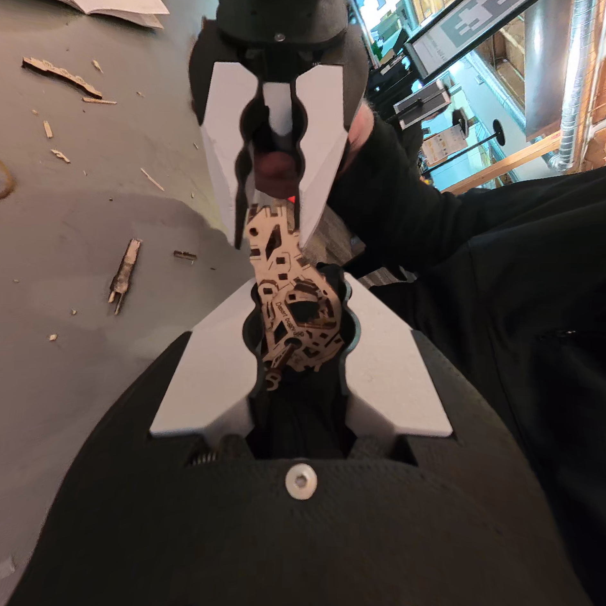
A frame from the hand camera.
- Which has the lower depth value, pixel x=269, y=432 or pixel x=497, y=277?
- Pixel x=269, y=432
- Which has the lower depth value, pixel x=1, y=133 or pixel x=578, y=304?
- Pixel x=1, y=133
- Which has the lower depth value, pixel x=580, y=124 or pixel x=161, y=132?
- Pixel x=161, y=132
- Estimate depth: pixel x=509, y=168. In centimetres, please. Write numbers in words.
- Four hundred twenty-one centimetres
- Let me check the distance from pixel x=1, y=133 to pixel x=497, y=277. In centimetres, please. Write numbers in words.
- Forty centimetres
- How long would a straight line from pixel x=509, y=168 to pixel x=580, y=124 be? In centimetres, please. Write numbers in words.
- Eighty-four centimetres
